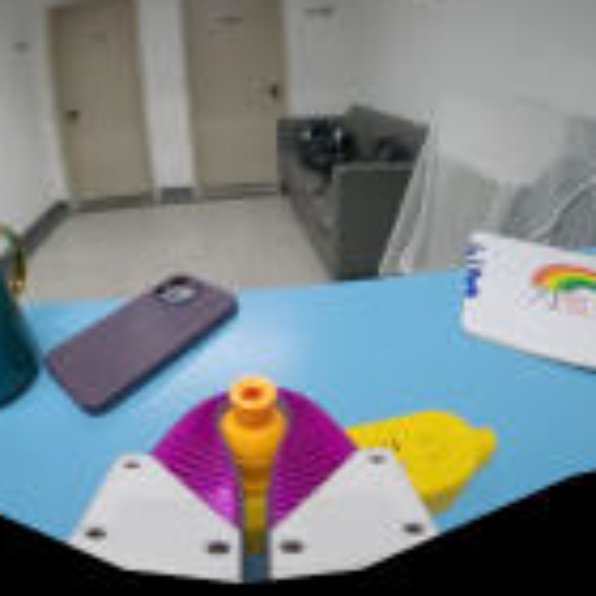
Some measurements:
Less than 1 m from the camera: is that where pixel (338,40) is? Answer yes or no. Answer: No.
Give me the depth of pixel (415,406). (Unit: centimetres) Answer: About 24.0 cm.
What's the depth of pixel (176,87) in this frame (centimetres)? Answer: It's 275.2 cm away.
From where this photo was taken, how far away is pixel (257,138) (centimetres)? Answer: 324.2 cm from the camera.
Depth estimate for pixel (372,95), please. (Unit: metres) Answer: It's roughly 2.699 m from the lens.
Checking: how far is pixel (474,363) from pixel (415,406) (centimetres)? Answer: 7.1 cm or so.
